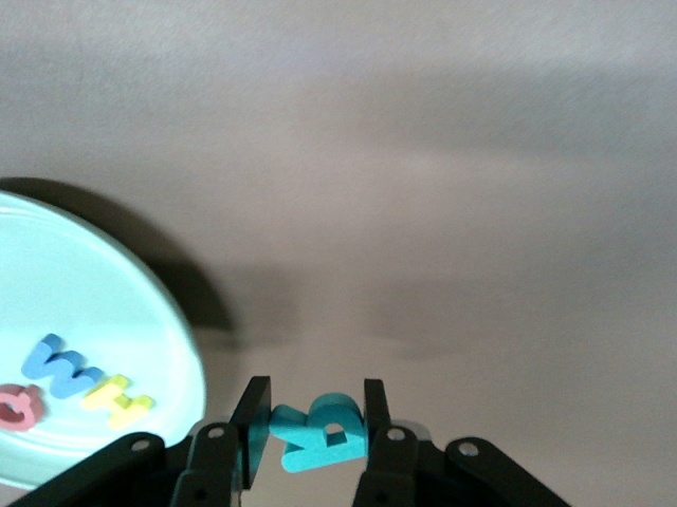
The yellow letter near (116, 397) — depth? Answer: Roughly 24 cm.
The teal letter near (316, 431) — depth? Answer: Roughly 15 cm.
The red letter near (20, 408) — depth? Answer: Roughly 25 cm.
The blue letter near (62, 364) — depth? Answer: Roughly 23 cm.
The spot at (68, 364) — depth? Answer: Roughly 23 cm.
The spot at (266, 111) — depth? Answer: Roughly 18 cm.
